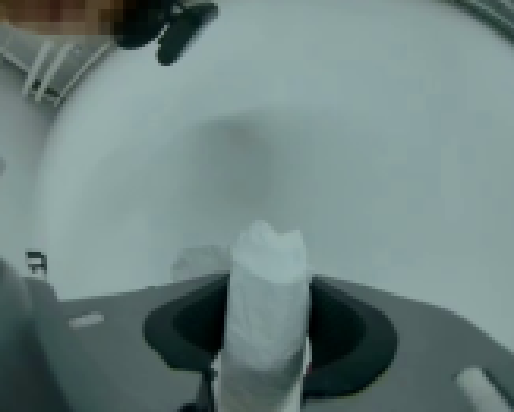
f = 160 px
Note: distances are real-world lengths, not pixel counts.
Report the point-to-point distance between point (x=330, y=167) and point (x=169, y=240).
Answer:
Roughly 29.2 centimetres
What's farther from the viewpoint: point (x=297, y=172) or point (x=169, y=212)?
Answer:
Point (x=169, y=212)
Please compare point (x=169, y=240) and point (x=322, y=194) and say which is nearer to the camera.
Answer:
Point (x=322, y=194)
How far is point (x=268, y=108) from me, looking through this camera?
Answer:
Roughly 26.3 centimetres
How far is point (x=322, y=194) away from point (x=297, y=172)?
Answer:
Roughly 5.0 centimetres
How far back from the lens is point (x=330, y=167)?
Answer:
Roughly 22.3 centimetres
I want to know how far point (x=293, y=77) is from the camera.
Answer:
Roughly 26.3 centimetres
